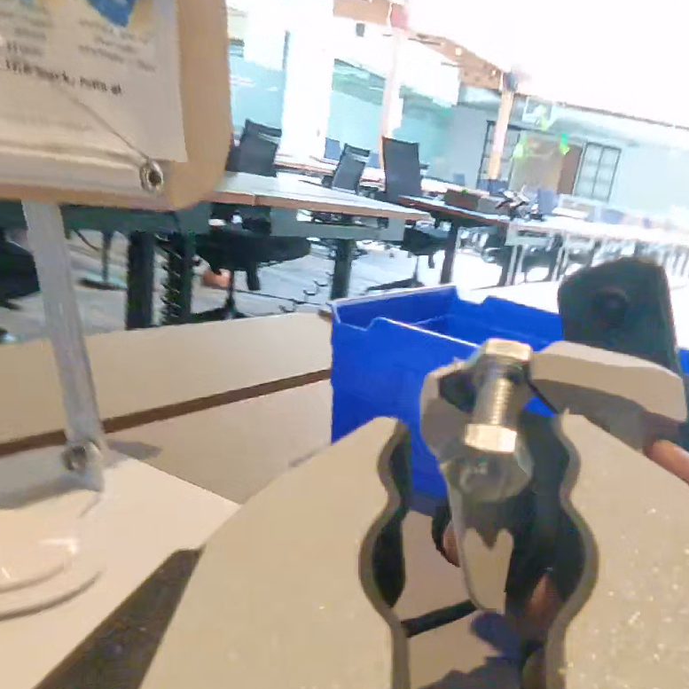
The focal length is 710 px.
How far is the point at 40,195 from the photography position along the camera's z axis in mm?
342

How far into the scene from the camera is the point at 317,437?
51.7 centimetres

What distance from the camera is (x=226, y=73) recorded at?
0.426 meters

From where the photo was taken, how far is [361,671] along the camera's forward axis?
7.1cm

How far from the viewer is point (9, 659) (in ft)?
0.844

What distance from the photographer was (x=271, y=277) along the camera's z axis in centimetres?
455.6
